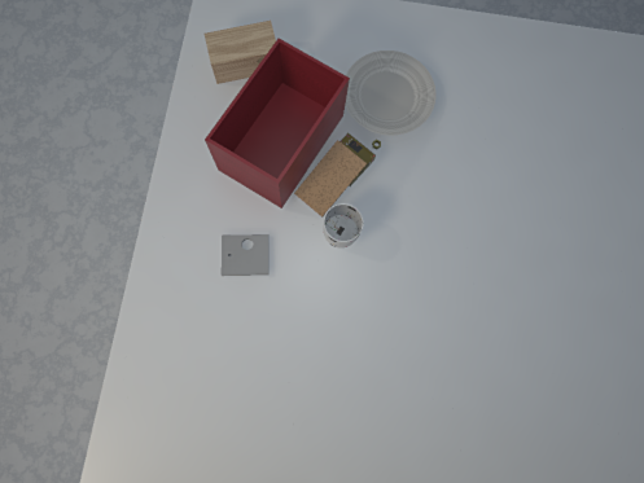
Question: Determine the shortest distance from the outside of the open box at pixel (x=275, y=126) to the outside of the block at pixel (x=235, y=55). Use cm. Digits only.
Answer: 2

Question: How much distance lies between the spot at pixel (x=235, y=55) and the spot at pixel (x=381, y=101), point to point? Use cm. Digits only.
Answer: 30

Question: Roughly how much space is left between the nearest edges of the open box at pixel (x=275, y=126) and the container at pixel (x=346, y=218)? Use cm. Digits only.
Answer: 8

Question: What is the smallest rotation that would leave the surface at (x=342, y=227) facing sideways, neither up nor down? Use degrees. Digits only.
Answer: 90

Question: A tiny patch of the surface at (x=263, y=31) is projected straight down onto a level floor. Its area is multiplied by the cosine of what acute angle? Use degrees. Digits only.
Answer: 0

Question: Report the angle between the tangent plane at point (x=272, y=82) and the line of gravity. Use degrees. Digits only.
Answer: 1

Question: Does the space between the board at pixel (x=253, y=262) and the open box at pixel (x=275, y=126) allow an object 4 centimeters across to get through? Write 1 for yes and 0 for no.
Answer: 1

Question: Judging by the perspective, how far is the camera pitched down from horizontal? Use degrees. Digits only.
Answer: 76

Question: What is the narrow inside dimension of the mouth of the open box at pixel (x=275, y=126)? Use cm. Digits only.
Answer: 13

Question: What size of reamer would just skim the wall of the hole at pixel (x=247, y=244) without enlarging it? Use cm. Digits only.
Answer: 2

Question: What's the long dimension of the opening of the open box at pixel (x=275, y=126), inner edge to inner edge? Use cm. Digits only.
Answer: 22

